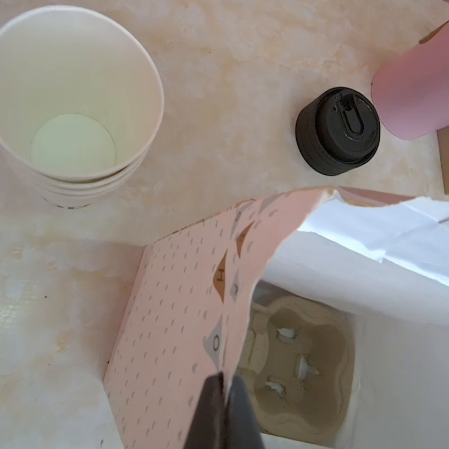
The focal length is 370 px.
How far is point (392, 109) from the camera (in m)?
0.463
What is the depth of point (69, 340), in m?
0.299
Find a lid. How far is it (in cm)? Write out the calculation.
Position in the image: (346, 114)
Endpoints: (347, 88), (347, 164)
Size in pixels = 164 − 88 = 76 px
Physical size ≈ 8.1 cm
Distance = focal length × physical size / size in pixels = 370 × 8.1 / 76 = 39.4 cm
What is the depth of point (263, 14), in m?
0.458
